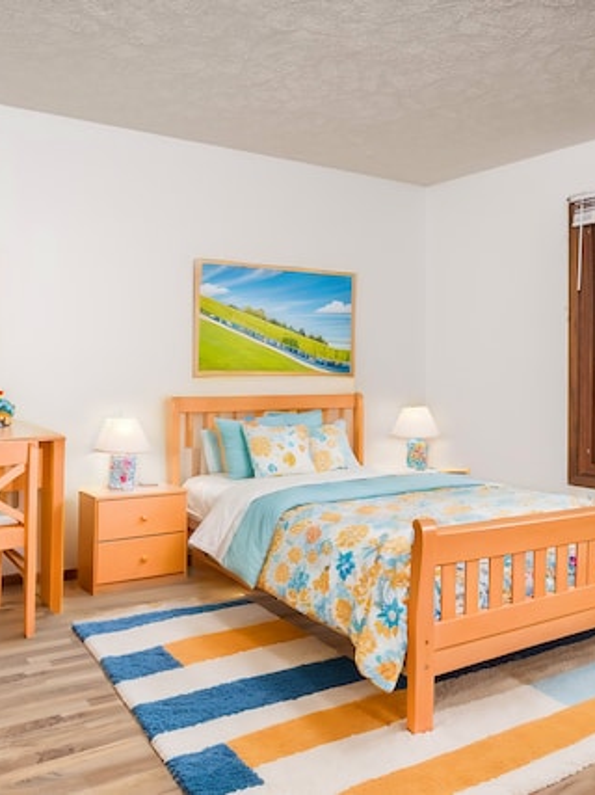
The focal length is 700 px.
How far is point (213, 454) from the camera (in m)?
4.465
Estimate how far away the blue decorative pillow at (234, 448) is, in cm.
429.9
